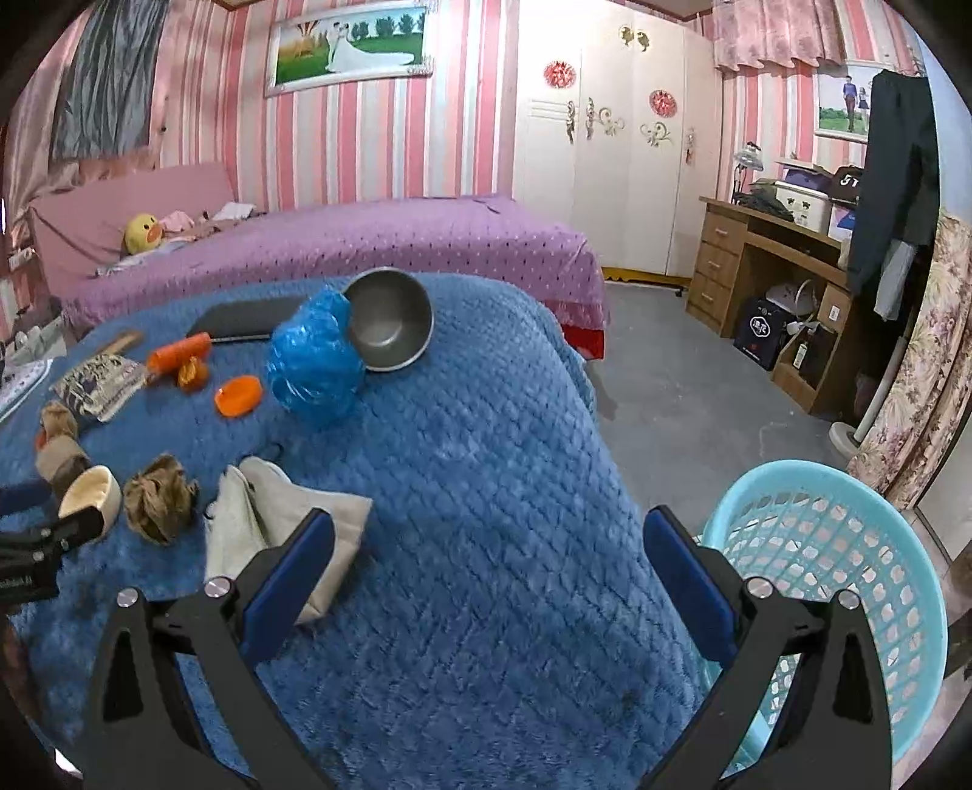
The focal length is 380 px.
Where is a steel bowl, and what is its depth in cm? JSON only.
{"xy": [393, 319], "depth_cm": 31.8}
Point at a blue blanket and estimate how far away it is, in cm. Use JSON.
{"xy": [501, 637], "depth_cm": 12.6}
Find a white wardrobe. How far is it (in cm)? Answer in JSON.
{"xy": [619, 168], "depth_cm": 202.0}
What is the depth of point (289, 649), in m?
0.112
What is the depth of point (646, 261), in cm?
239.0
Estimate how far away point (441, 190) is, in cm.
254.3
